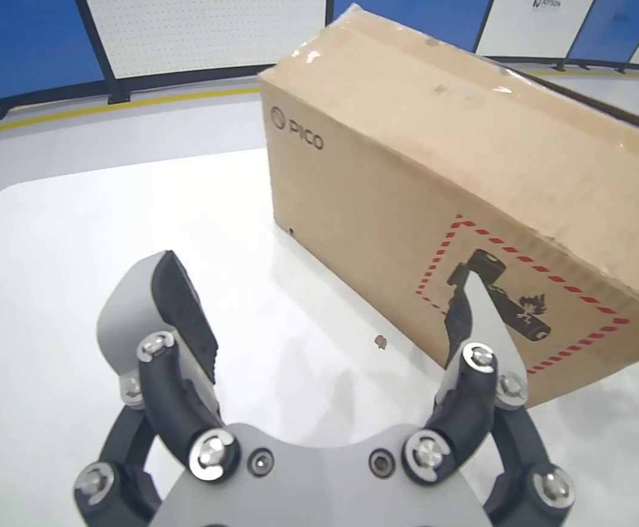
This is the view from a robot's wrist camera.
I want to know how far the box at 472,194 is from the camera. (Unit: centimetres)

~15.3 centimetres.

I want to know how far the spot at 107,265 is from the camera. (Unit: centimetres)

~31.0 centimetres.

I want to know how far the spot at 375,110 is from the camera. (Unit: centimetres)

~19.0 centimetres.

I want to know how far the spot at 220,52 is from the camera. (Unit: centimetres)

~197.4 centimetres.

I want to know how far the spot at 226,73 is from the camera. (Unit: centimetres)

~208.3 centimetres.

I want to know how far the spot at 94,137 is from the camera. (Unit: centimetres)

~163.9 centimetres.

